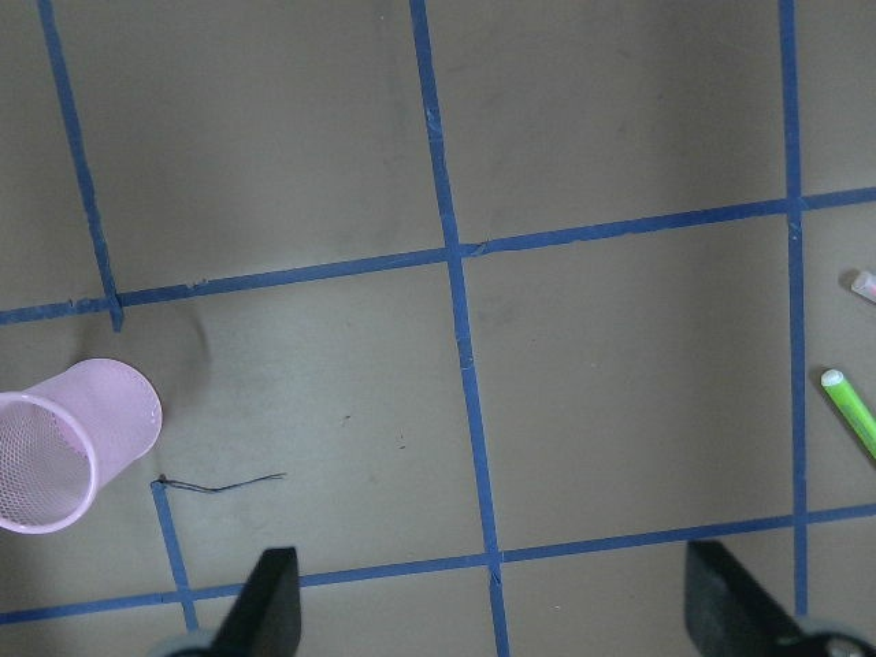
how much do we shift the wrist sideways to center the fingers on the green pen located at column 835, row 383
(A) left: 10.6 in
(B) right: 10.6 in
B
